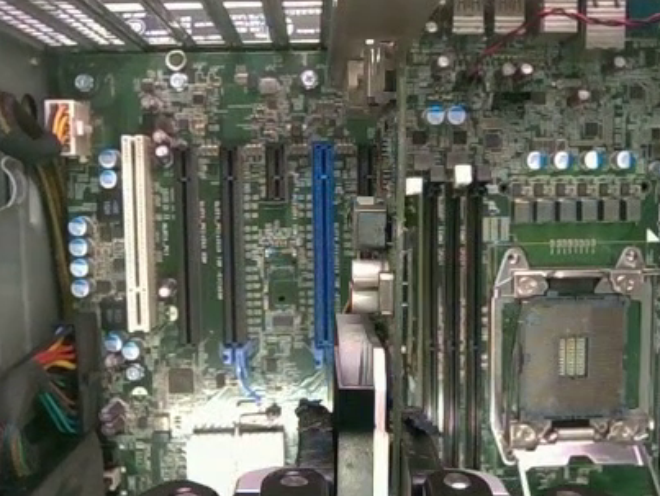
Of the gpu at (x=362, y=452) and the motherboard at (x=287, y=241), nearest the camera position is the gpu.
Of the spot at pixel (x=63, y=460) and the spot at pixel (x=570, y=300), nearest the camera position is the spot at pixel (x=63, y=460).
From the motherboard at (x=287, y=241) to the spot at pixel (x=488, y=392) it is 11.8 cm.
